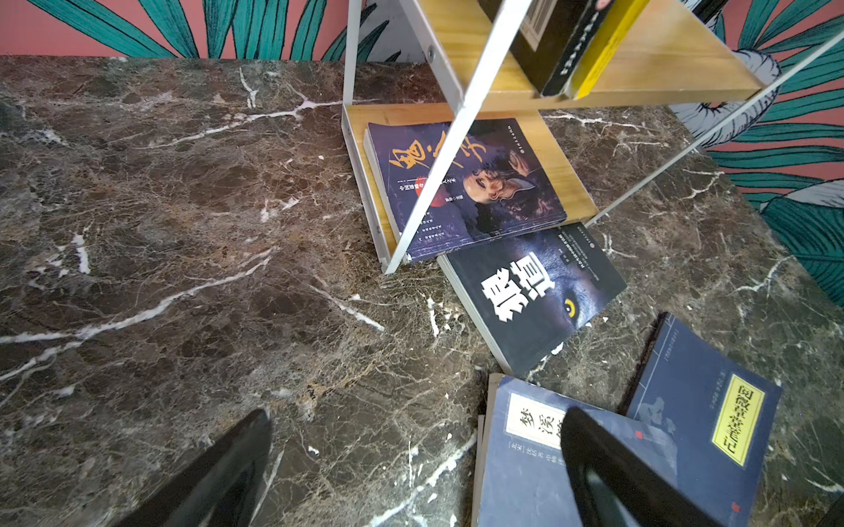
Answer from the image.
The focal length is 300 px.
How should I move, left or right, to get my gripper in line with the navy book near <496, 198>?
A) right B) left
A)
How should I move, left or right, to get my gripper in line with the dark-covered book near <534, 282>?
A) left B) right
B)
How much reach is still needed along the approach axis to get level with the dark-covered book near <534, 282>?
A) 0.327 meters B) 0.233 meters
B)
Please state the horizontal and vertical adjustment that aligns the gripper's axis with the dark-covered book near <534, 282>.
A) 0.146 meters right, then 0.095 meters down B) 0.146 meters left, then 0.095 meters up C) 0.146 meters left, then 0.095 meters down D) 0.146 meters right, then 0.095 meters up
A)
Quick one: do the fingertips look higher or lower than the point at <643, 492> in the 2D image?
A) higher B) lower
A)
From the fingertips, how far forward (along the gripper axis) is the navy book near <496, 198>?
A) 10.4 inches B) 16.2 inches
A)
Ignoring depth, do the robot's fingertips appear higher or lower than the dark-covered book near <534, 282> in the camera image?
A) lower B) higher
A)
